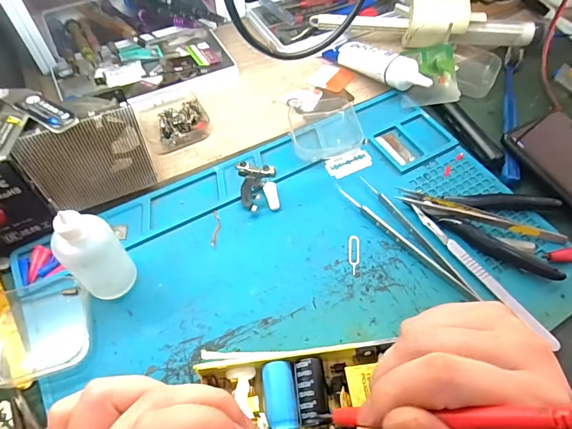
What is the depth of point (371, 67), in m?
0.39
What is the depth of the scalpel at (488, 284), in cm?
29.1
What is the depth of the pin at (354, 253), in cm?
30.2
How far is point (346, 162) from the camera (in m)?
0.35
